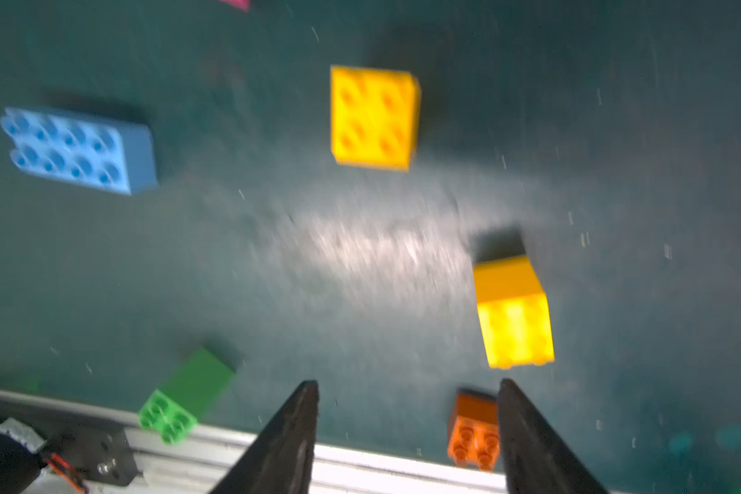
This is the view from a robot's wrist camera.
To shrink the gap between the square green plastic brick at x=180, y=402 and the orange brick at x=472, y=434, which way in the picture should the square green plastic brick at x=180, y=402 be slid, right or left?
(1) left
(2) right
(2) right
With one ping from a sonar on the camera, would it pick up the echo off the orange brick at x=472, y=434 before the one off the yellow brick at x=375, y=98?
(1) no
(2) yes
(1) no
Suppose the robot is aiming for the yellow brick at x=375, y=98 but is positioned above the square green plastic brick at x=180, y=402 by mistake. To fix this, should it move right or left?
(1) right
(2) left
(1) right
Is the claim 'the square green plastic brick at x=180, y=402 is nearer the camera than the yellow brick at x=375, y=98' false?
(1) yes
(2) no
(1) yes
